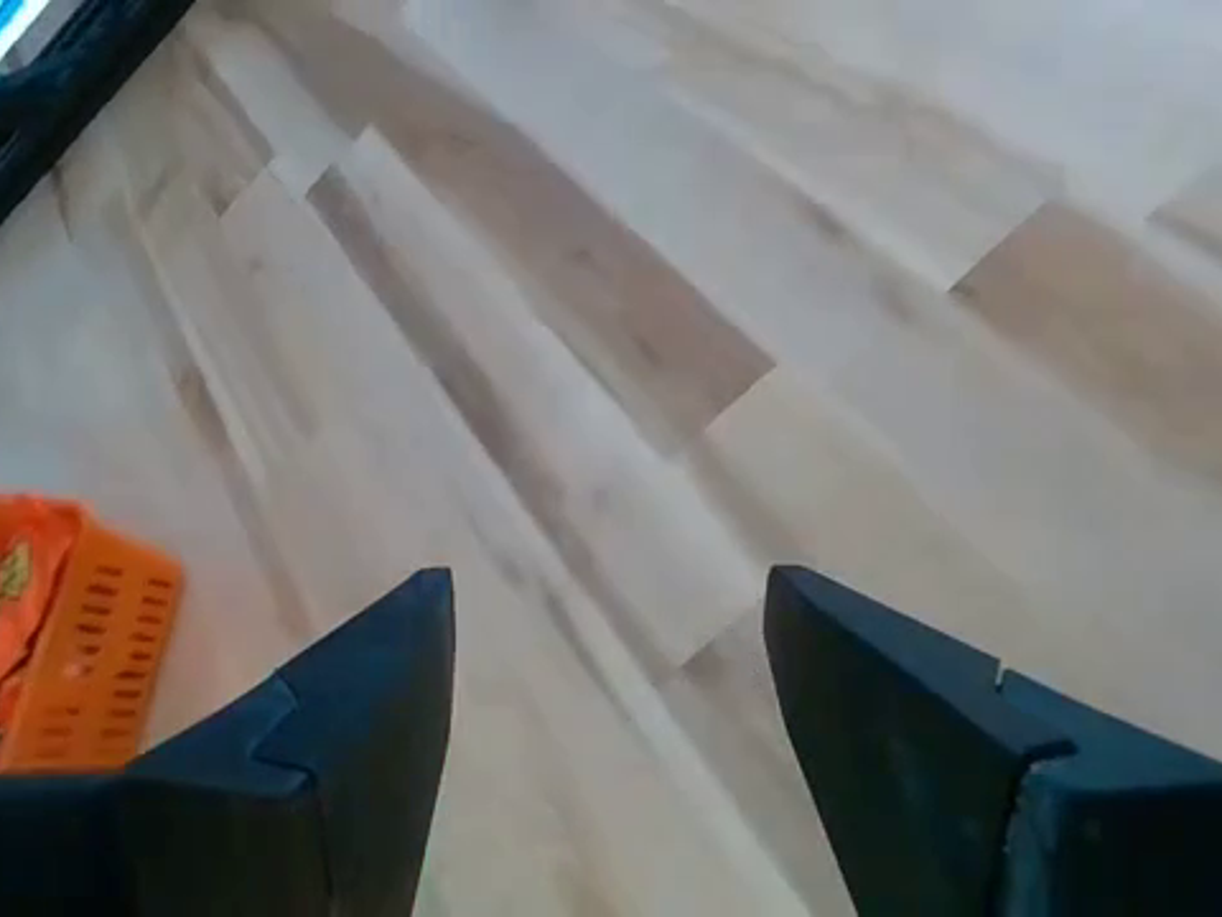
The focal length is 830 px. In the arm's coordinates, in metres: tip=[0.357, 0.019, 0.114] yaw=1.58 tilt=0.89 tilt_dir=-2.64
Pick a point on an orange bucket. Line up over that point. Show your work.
Orange bucket: pixel (115, 599)
Where the gripper would land: (838, 703)
Gap right in the image ~ -0.243 m
Gap up in the image ~ 0.045 m
Image right, in the arm's axes = (cos(yaw), sin(yaw)) = (cos(1.58), sin(1.58)) = (-0.009, 1.000)
Image up, in the arm's axes = (-sin(yaw), cos(yaw)) = (-1.000, -0.009)
Move = gap right * image right + gap up * image up = -0.243 * (-0.009, 1.000) + 0.045 * (-1.000, -0.009) = (-0.043, -0.243) m
Target = tip + move = (0.357, 0.019) + (-0.043, -0.243) = (0.314, -0.224) m
Length of the move = sqrt((-0.043)**2 + (-0.243)**2) = 0.247 m
Lined up to begin with (within 0.02 m)? 0.247 >= 0.02, so no
